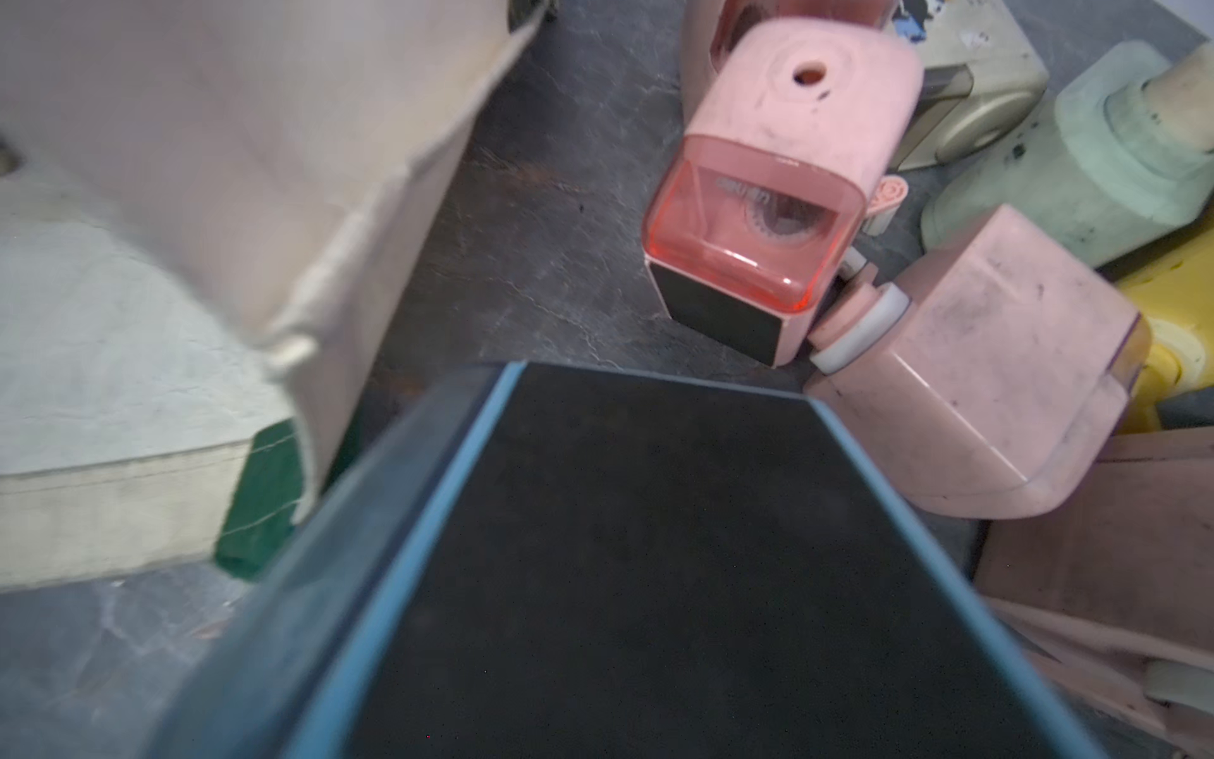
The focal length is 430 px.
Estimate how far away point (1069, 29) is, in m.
0.242
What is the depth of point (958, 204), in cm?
16.7
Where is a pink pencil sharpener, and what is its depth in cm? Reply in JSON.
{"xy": [794, 130], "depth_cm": 11.2}
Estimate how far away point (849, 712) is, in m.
0.042
